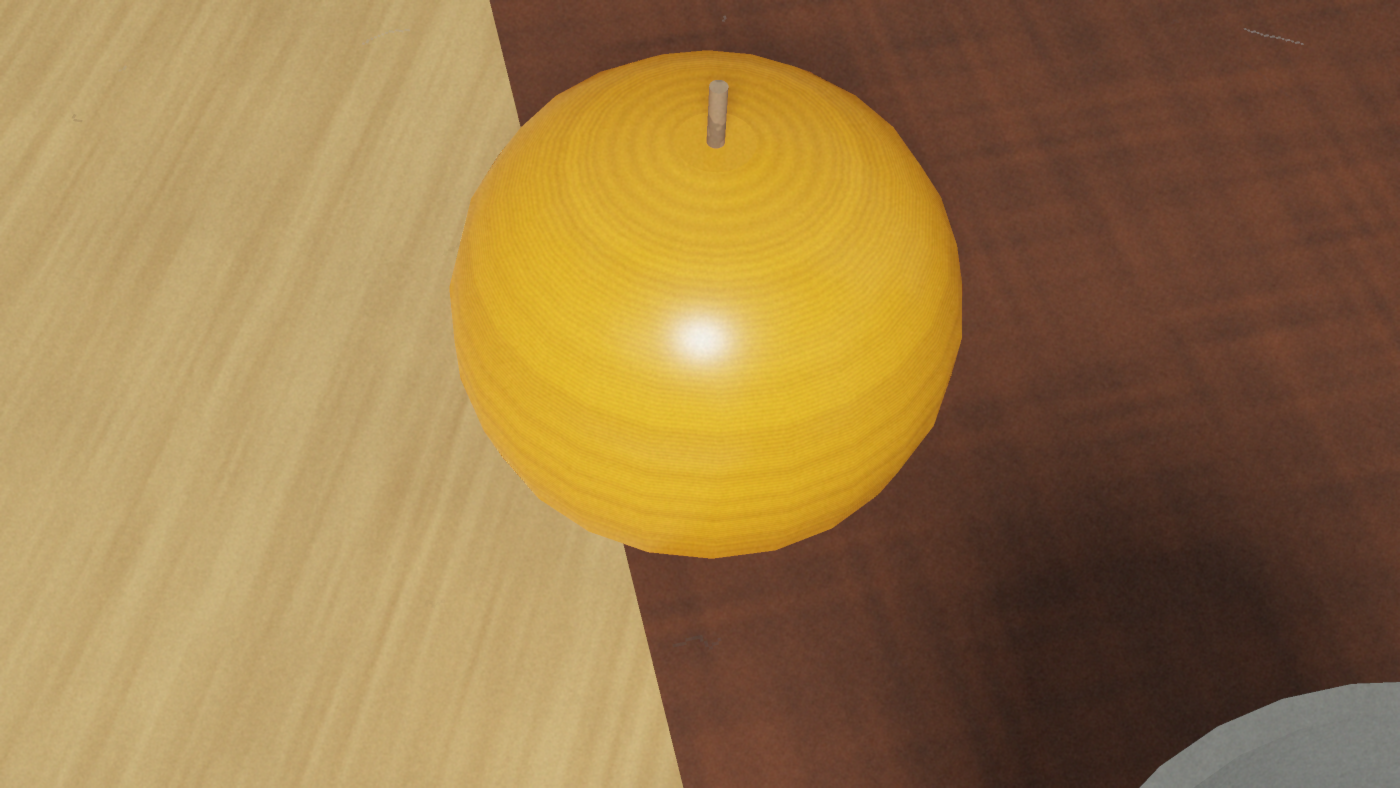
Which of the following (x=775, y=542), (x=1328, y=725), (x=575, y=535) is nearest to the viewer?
(x=1328, y=725)

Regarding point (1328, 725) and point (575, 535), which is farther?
point (575, 535)

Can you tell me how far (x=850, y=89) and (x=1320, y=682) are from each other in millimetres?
146

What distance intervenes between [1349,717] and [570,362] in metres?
0.11

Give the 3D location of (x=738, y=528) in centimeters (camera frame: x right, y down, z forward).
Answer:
(0.5, 1.9, 22.4)

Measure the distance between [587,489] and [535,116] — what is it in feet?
0.18

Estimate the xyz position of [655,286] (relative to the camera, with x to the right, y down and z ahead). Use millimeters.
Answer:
(-6, -14, 207)

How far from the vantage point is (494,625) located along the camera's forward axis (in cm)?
25.2

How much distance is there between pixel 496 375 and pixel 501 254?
0.056ft

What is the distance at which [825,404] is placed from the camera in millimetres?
212

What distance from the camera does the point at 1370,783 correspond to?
150 millimetres

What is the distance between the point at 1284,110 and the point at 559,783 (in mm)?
200

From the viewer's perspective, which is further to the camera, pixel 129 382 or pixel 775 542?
pixel 129 382

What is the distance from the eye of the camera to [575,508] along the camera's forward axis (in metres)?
0.23

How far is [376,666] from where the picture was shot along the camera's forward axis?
24.7 centimetres

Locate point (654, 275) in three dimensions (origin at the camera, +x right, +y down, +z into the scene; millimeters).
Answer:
(-6, -15, 207)

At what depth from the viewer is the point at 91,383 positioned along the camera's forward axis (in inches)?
10.87

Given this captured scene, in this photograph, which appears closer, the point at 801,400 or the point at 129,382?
the point at 801,400

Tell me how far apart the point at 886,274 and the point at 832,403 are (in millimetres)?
19

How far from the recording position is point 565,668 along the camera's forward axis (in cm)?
24.8

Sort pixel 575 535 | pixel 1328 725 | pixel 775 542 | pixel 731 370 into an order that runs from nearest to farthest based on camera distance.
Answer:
1. pixel 1328 725
2. pixel 731 370
3. pixel 775 542
4. pixel 575 535

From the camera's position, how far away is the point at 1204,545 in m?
0.26

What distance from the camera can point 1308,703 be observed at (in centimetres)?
14.1
